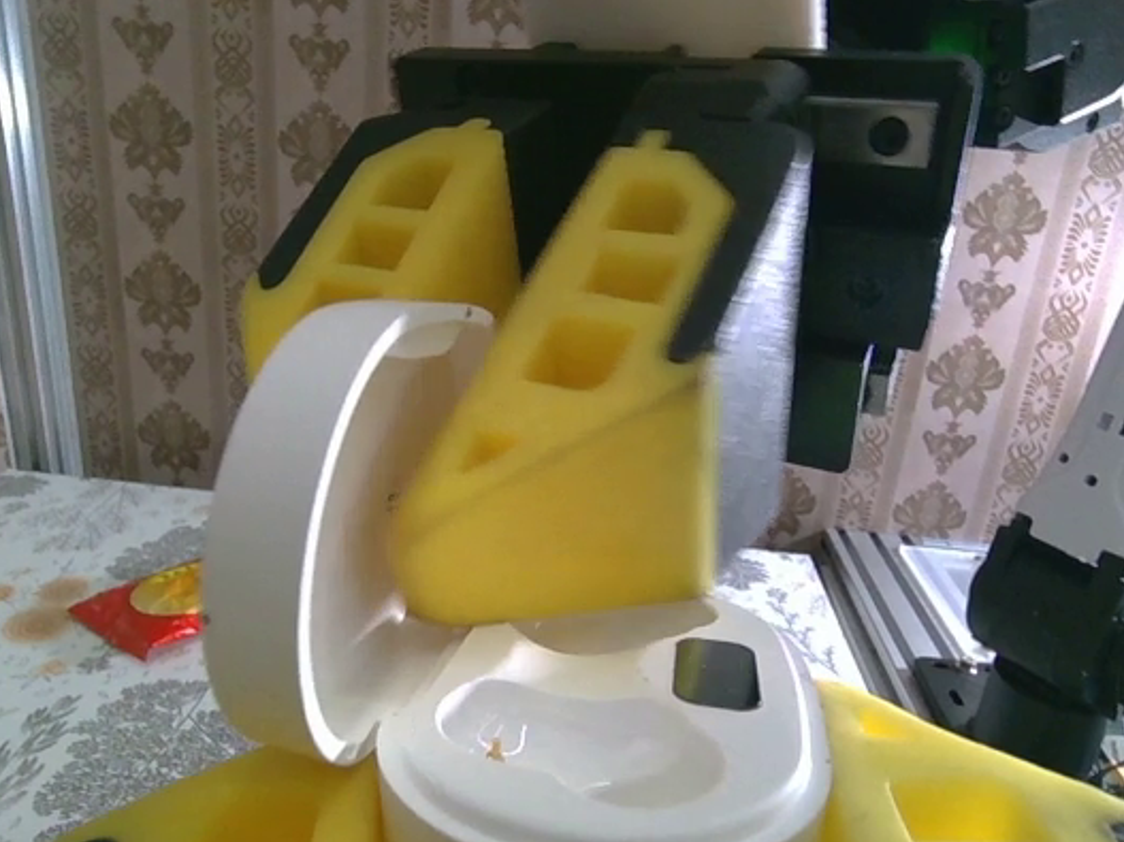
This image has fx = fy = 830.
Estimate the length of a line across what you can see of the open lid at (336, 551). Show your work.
True span ≈ 3.9 cm
Edge pixels: (315, 758), (363, 302)
Span in pixels = √((363 - 315)² + (758 - 302)²) = 459 px
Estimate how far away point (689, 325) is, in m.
0.087
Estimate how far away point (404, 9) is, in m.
0.643
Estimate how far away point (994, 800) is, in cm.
6.7
